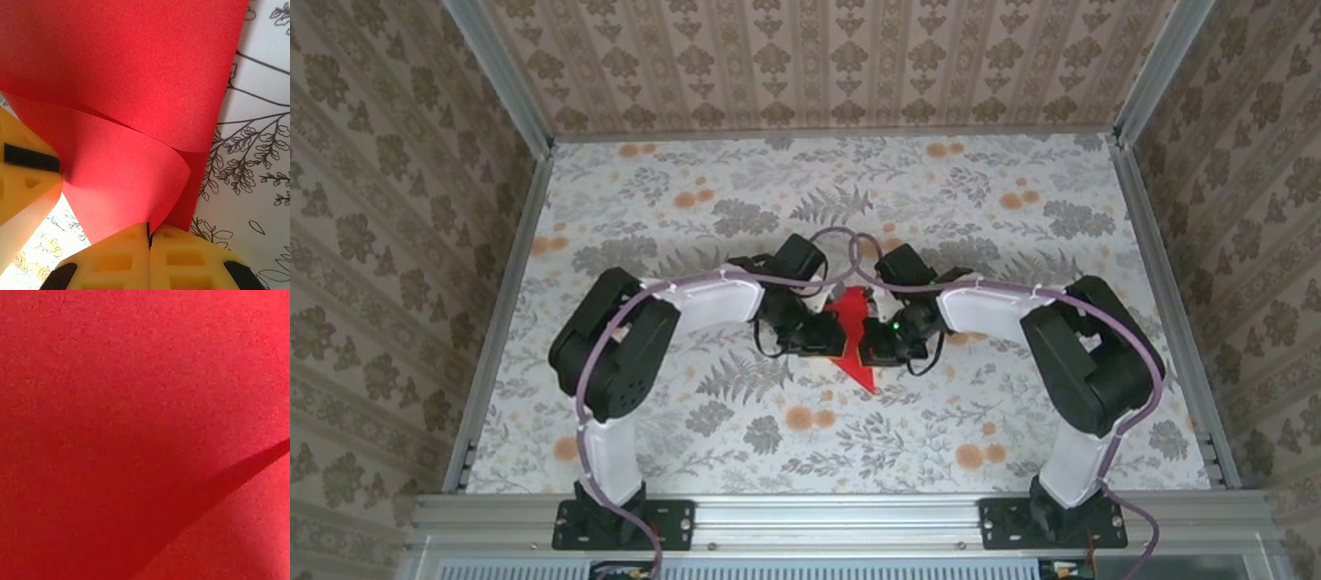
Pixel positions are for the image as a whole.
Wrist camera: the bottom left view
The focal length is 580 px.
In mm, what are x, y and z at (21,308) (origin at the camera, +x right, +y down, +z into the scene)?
(-14, -15, 72)

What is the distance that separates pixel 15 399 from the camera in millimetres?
74

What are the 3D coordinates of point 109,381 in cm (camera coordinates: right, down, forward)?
(-0.4, -0.7, 7.7)

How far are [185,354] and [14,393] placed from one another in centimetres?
2.2

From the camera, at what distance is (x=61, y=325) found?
0.241 ft

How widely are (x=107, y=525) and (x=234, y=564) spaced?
22 millimetres

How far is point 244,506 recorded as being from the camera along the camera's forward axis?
0.089m

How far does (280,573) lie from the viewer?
9.5 centimetres

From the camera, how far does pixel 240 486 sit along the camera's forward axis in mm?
88

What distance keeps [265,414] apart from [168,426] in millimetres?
15

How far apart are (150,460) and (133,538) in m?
0.012

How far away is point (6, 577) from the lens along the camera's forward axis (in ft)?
0.264

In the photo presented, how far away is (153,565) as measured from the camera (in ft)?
0.286

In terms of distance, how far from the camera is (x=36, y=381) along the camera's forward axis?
2.94 inches

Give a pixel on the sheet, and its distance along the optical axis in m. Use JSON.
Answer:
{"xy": [100, 365], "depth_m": 0.076}
